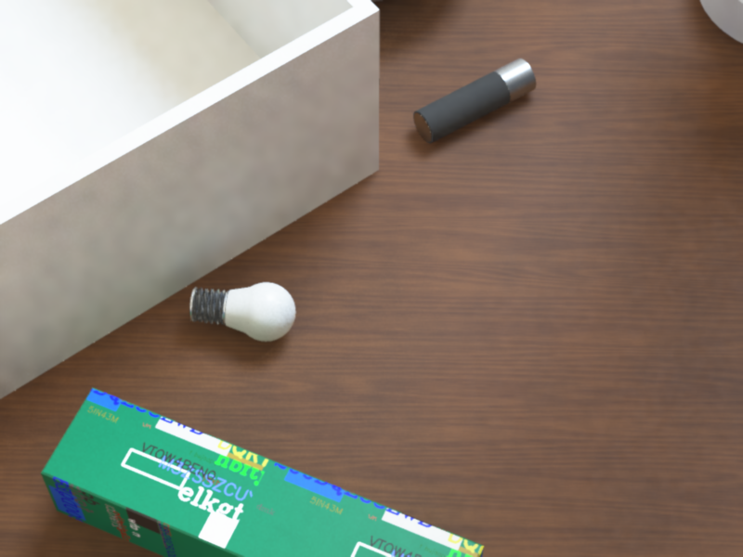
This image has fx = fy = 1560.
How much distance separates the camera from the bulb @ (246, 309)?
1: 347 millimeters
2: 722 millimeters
2
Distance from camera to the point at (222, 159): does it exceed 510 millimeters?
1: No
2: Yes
2
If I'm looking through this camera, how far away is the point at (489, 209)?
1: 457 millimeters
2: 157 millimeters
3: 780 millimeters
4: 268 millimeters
3
